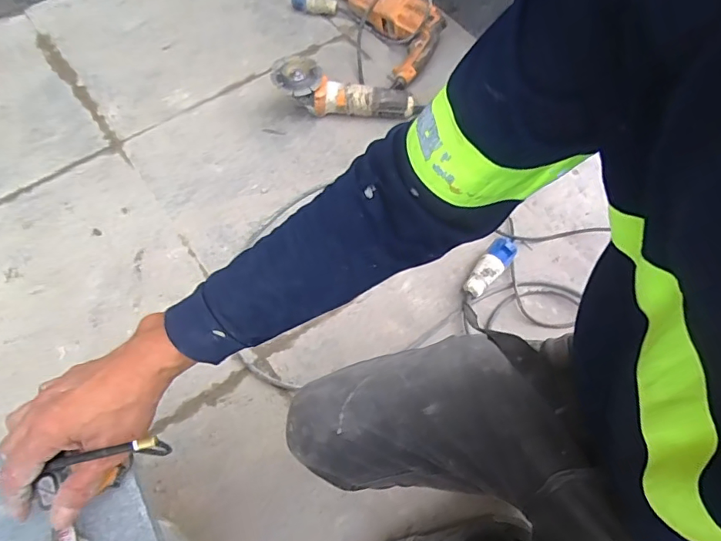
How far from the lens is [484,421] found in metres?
0.467

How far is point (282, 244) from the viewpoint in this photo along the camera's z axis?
1.255 feet

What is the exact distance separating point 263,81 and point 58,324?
71.5 cm

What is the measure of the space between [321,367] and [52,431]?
0.501m

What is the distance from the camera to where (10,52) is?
124.1 cm

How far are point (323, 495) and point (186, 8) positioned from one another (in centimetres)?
124.8

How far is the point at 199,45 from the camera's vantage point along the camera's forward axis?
4.213ft

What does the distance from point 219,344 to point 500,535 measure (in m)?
0.443

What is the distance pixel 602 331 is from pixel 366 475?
0.290 meters

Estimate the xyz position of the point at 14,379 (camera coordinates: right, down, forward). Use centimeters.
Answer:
(-60.6, 19.4, 84.4)

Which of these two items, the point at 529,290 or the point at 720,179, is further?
the point at 529,290

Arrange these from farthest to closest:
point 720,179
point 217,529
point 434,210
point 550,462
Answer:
1. point 217,529
2. point 550,462
3. point 434,210
4. point 720,179

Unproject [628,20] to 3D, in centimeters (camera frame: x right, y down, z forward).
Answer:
(11.3, -10.3, 20.9)

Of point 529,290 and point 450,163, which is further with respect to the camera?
point 529,290

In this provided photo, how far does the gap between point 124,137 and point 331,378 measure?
839 mm

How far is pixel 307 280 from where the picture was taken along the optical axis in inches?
14.89

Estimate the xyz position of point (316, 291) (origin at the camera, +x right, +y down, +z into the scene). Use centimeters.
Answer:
(-3.5, 1.8, 38.8)

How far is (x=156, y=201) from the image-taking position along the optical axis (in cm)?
103.1

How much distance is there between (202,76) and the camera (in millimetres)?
1221

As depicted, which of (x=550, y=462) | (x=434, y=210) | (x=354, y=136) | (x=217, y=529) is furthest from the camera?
(x=354, y=136)

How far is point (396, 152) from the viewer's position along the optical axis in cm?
35.8

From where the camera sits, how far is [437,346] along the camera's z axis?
55.7cm
